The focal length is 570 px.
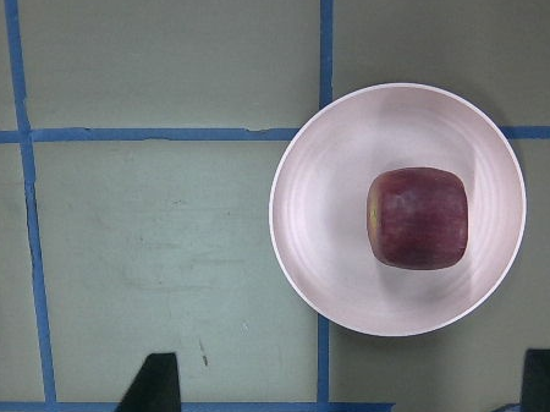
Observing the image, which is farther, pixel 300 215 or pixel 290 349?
pixel 290 349

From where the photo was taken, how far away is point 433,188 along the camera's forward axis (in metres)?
0.38

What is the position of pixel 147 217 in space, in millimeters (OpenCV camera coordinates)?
(-104, 9, 474)

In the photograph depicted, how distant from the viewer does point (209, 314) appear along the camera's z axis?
48.6 cm

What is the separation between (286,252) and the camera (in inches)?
17.82

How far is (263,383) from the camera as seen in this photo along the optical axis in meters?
0.49

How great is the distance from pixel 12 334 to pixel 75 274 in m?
0.08

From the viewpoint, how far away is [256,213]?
46.8 cm

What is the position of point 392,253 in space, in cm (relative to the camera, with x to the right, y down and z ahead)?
(8.2, 3.3, 39.2)

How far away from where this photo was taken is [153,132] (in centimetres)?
46.2

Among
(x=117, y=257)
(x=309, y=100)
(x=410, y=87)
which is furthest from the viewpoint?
(x=117, y=257)

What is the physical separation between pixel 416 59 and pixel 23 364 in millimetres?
417

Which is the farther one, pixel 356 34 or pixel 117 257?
pixel 117 257

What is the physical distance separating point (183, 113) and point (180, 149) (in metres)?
0.03

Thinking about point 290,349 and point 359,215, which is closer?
point 359,215

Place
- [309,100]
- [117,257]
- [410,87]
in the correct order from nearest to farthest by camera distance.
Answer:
[410,87] → [309,100] → [117,257]

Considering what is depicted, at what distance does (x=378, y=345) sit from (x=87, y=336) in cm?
24.9

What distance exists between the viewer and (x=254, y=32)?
0.44m

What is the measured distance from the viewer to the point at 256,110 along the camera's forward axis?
45.4 centimetres

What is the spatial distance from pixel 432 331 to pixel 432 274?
54 millimetres

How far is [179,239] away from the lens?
0.48 metres

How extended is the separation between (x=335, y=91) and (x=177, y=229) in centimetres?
16.9

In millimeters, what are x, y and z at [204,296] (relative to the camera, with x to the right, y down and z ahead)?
(-59, 76, 484)
